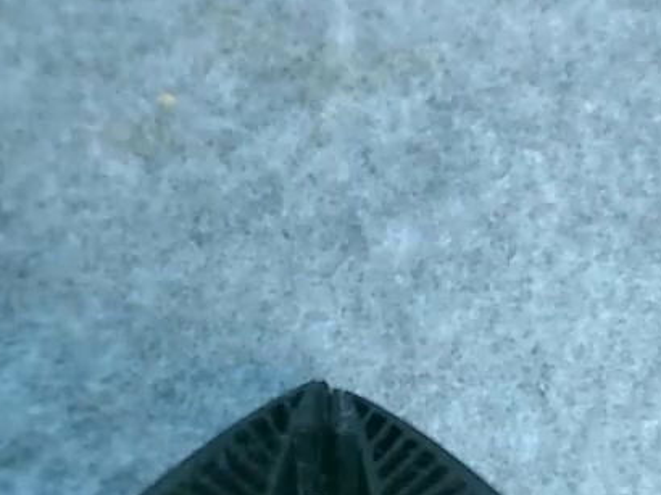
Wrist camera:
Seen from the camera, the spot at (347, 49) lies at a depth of 13.2 cm.
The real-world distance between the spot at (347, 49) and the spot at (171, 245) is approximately 4.7 cm.
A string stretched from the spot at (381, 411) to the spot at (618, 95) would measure 7.4 cm.
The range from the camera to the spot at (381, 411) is 11.3 cm.
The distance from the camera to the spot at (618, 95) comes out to 13.4 cm.
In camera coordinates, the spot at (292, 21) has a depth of 13.1 cm.
